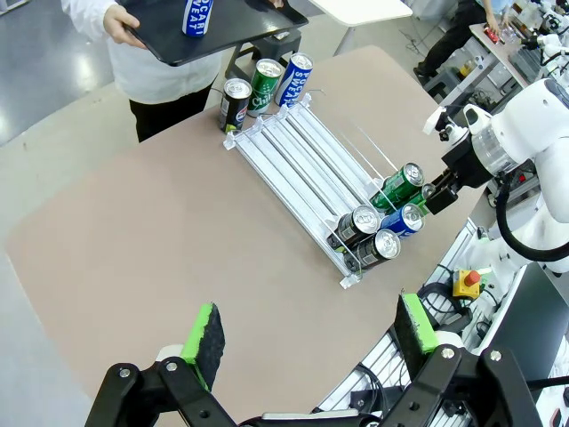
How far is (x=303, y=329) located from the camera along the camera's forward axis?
55.4cm

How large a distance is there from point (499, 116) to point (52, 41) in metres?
2.57

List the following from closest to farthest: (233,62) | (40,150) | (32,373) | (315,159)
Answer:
(315,159) → (32,373) → (40,150) → (233,62)

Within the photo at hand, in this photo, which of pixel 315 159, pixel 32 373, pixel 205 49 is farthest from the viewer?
pixel 32 373

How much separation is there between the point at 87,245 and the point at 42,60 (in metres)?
1.99

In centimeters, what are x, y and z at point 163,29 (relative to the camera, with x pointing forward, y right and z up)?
(53.4, -24.0, 37.2)

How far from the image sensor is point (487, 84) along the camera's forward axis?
2604 mm

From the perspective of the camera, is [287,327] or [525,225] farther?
[525,225]

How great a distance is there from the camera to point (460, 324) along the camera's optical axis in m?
0.77

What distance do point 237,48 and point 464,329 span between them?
1791 mm

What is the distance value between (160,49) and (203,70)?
1.273 ft

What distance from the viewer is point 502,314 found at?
0.82 m

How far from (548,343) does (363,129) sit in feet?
3.40

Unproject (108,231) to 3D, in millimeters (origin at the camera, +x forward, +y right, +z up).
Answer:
(512, -311, -26)

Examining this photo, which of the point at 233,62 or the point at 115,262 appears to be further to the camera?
the point at 233,62

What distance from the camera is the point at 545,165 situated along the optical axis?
379mm

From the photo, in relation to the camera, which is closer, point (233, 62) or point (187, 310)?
point (187, 310)

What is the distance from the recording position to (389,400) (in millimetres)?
672

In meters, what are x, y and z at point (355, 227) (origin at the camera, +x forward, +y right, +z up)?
(0.519, 0.117, -0.016)

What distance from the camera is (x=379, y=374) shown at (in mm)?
707

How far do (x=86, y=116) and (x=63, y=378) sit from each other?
135.0 centimetres

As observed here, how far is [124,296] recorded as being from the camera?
1.583 ft

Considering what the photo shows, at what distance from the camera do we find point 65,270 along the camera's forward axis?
463 mm
